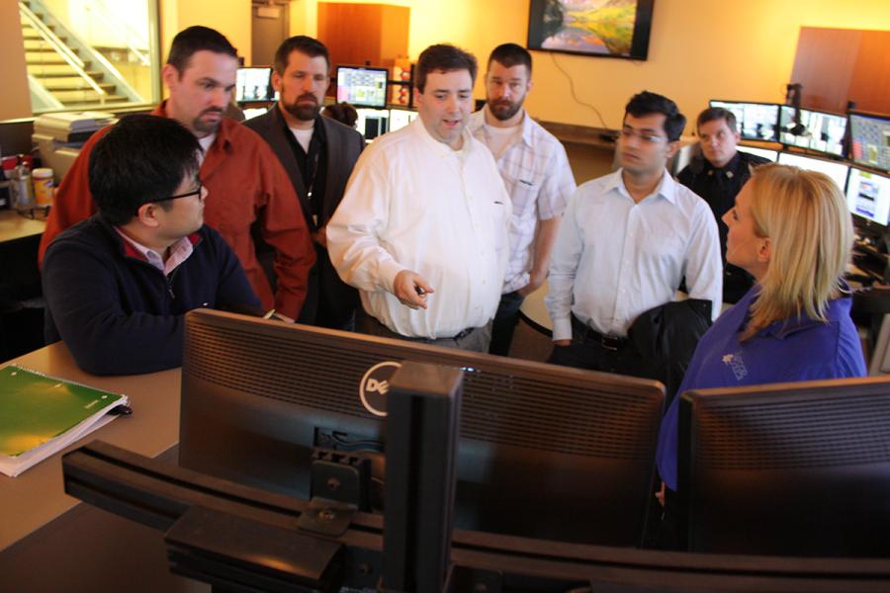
(1) The blonde woman is how far from the camera, in cm?
Solution: 216cm
